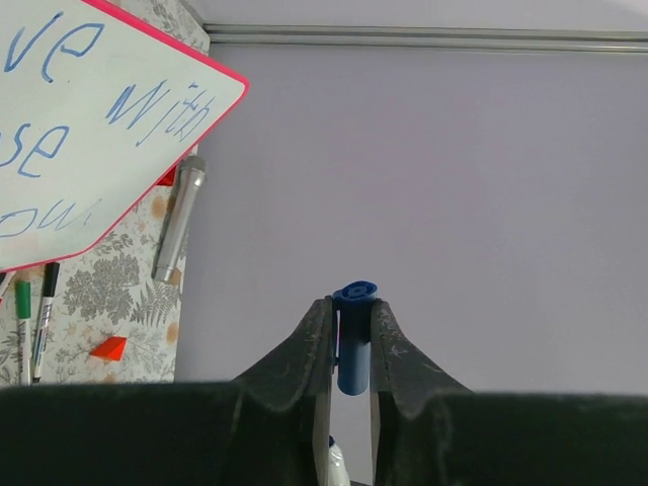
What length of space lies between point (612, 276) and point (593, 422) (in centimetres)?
87.5

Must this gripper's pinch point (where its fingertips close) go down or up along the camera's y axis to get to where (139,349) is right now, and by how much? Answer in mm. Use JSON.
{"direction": "down", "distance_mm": 155}

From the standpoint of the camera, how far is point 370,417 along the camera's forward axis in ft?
0.141

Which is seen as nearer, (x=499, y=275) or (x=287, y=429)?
(x=287, y=429)

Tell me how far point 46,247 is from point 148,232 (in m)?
0.264

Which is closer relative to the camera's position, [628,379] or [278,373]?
[278,373]

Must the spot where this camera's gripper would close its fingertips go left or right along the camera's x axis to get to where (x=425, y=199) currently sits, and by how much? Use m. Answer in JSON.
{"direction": "right", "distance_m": 0.186}

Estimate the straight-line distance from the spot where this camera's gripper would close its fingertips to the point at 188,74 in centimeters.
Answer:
30.8

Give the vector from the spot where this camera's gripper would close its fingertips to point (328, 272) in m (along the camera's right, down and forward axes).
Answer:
(0.002, 0.038, 0.696)

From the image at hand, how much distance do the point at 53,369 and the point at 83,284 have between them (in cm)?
11.0

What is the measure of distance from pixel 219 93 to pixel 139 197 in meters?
0.171

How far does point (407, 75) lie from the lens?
83.9 cm

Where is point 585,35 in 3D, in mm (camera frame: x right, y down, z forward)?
(478, -378, 758)

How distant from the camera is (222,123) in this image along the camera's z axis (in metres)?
0.902

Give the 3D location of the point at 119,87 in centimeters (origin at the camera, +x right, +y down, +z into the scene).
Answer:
(-15.1, -11.5, 33.4)

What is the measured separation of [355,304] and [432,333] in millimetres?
715

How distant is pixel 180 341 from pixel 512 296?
65.1cm

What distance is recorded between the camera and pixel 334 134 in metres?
0.859

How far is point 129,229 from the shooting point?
68.3 centimetres

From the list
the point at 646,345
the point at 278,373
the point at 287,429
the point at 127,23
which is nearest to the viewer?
the point at 287,429

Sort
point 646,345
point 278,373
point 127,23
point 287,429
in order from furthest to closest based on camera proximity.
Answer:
point 646,345 → point 127,23 → point 278,373 → point 287,429

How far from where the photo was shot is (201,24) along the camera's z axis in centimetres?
88.6

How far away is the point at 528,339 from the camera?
76.7 centimetres

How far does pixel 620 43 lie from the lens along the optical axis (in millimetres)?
750

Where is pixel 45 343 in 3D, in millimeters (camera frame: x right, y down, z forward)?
(-330, 120, 537)

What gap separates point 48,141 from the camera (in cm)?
33.0
